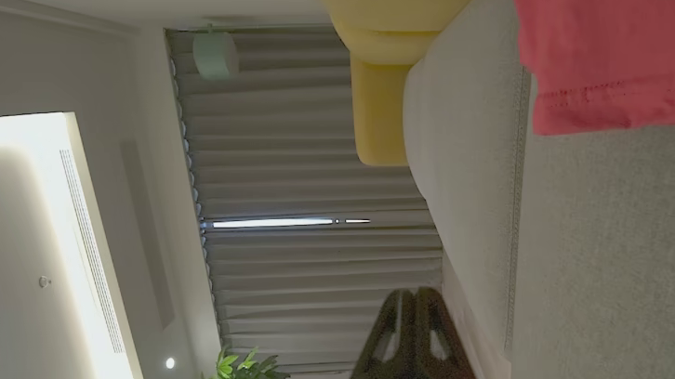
the point at <403, 78> camera depth (metres):
2.74
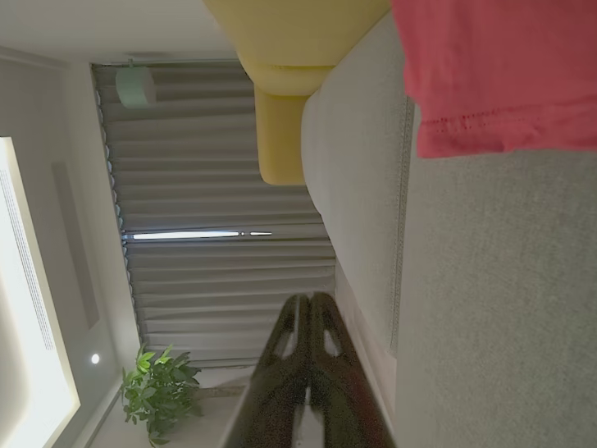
the point at <494, 350> camera depth (metres):
0.21
